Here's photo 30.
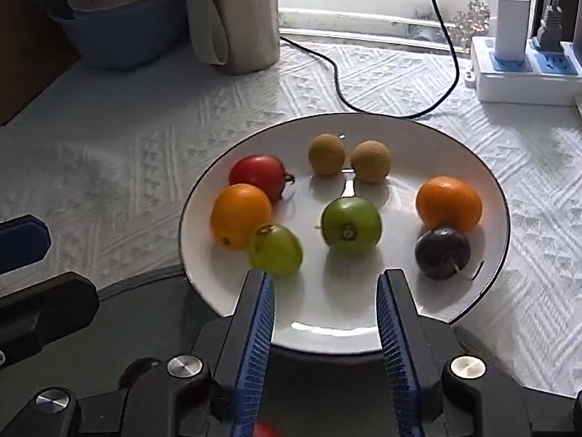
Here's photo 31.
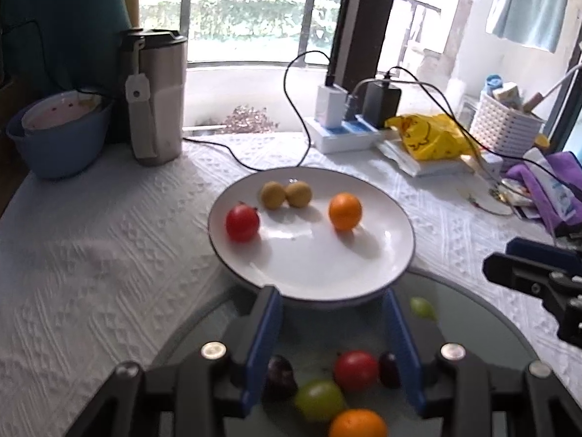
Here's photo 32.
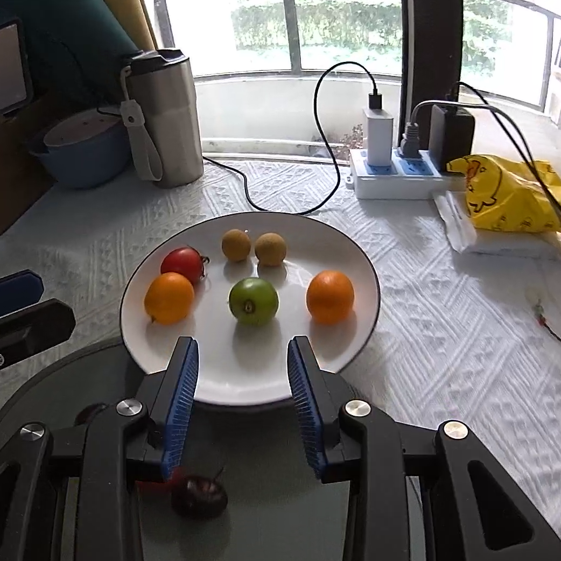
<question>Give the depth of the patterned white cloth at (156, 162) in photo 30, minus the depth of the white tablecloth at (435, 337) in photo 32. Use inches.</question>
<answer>5.0 inches.</answer>
